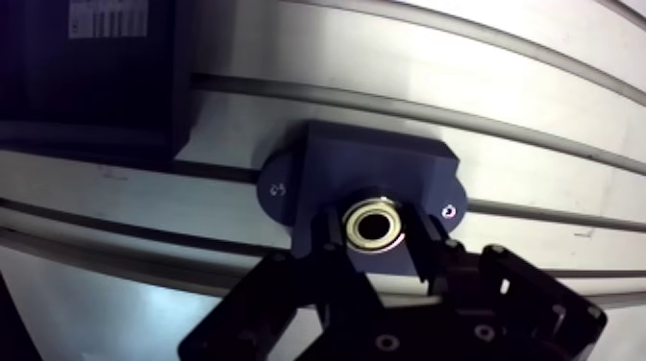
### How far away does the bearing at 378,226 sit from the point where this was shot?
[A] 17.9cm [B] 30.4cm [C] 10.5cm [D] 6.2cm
A

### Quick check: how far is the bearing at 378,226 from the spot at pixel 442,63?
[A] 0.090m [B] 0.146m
A

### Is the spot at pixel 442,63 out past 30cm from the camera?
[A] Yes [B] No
B

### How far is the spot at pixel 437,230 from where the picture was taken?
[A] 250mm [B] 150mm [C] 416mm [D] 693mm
B

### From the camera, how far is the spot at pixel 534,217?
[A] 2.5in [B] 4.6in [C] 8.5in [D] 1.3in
C

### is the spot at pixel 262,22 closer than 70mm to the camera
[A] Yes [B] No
B

